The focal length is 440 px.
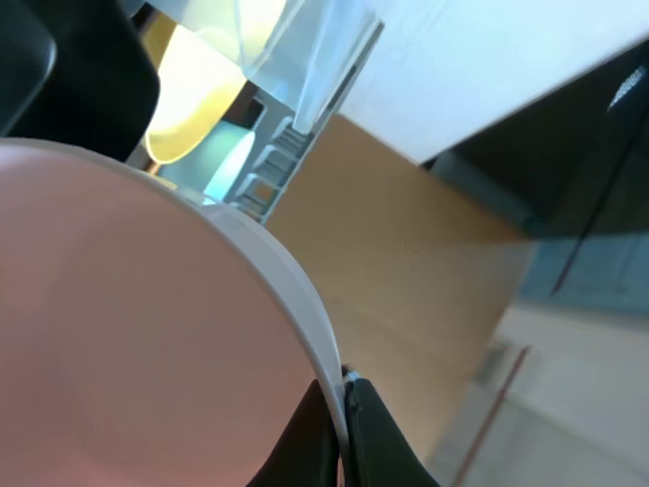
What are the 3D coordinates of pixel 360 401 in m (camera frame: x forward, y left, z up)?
(0.078, -0.006, -0.028)

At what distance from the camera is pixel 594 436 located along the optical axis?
164.4 centimetres

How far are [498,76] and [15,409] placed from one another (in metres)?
0.728

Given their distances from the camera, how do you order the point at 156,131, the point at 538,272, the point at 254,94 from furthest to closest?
the point at 538,272
the point at 254,94
the point at 156,131

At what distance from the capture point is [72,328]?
139mm

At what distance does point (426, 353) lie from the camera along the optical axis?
140.6cm

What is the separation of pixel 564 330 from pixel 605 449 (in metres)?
0.496

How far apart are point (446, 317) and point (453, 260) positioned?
18.8 cm

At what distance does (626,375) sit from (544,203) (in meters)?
0.827

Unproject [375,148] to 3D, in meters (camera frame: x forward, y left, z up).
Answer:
(1.210, -0.141, 0.263)

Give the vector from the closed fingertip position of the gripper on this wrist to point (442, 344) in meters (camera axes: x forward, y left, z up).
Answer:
(1.334, -0.387, -0.296)

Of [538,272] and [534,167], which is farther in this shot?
[538,272]

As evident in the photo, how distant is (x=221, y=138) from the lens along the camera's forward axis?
0.376 metres

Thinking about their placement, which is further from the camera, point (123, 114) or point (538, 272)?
point (538, 272)

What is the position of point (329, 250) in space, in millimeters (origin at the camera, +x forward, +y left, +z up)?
(1199, -14, -20)

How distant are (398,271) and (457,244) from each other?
0.789 ft

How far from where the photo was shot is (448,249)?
1384 millimetres

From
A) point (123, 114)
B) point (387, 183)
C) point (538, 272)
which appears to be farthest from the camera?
point (538, 272)

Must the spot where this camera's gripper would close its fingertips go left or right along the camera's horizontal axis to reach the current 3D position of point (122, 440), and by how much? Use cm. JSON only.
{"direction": "left", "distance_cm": 6.8}

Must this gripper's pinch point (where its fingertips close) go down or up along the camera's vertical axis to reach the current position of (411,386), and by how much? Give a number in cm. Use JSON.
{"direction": "down", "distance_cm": 42.4}

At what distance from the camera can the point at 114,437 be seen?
14.6 cm

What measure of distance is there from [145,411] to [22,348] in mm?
42

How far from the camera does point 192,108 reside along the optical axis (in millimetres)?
353

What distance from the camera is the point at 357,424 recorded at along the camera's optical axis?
0.070 meters

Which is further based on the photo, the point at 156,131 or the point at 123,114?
the point at 156,131

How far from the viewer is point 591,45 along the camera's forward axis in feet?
1.736

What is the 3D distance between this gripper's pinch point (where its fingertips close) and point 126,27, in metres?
0.133
